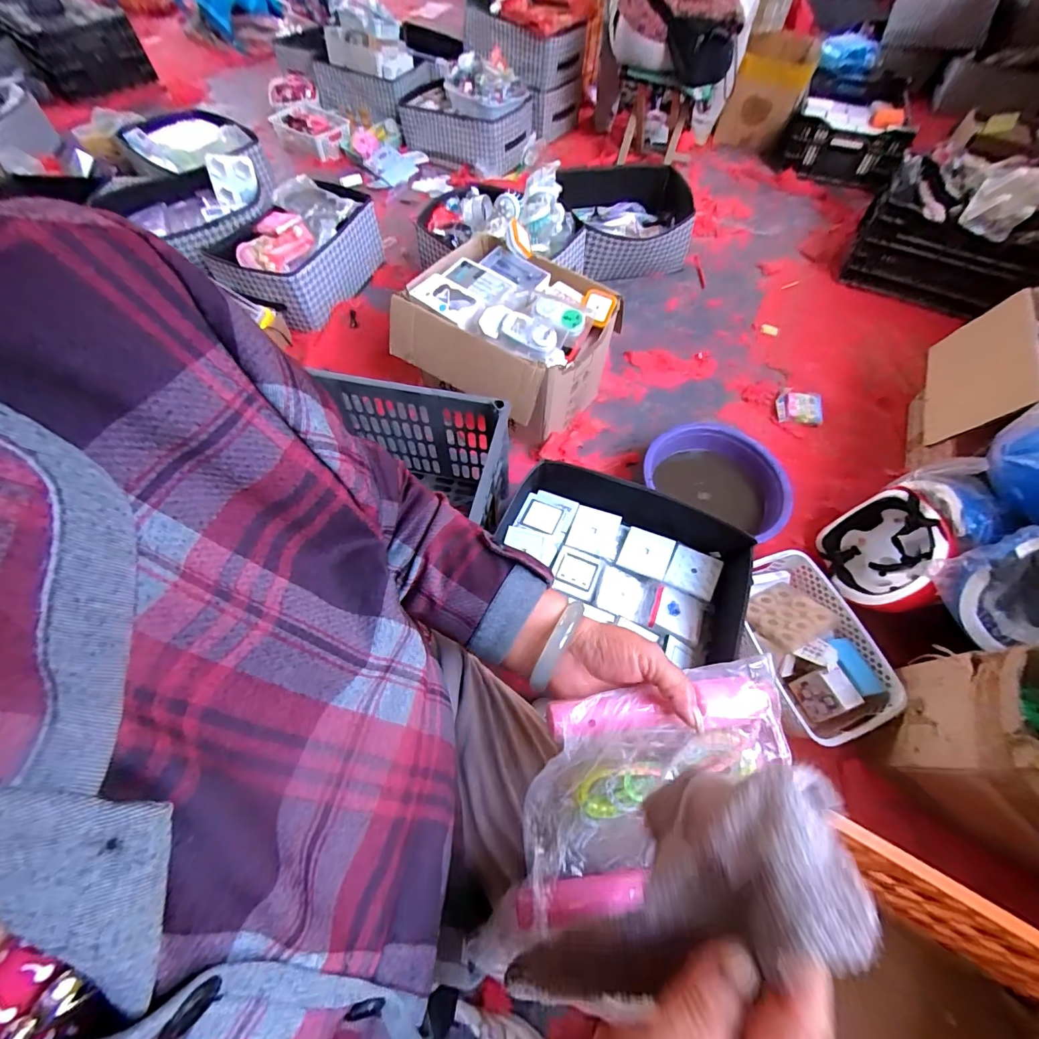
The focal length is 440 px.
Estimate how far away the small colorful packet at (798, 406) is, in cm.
114.2
